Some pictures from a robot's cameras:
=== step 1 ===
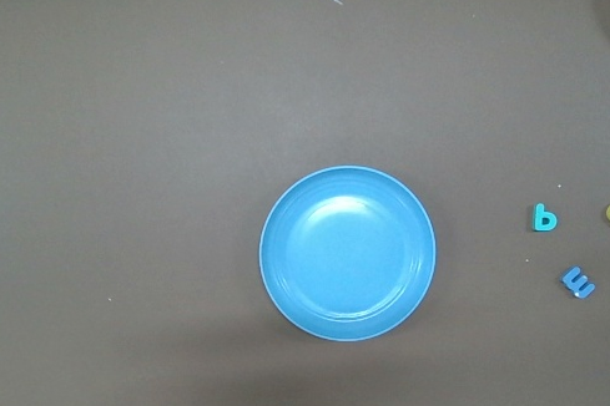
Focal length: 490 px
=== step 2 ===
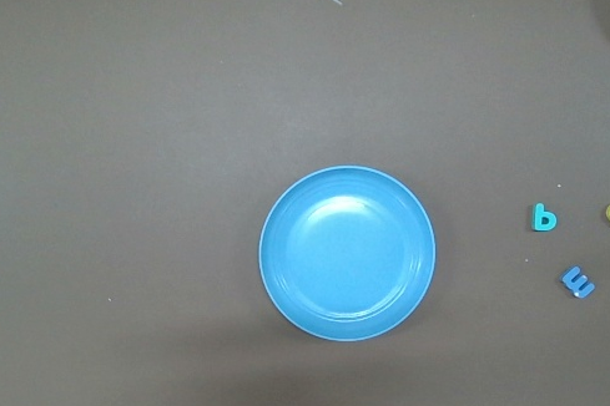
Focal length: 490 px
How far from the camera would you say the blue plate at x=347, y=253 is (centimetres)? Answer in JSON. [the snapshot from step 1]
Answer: {"answer_cm": 55.7}
